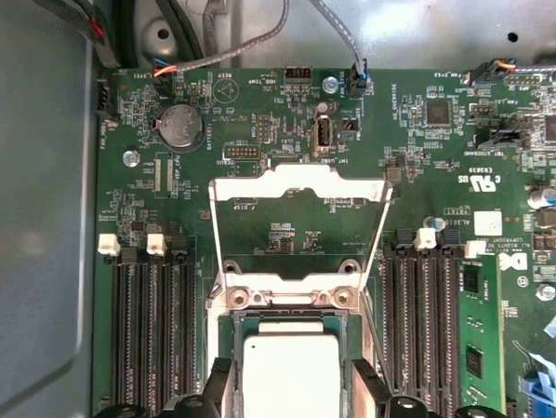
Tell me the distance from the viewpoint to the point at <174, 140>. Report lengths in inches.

6.6

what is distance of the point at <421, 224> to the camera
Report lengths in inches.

6.9

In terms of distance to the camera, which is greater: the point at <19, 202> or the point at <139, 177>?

point at <139, 177>

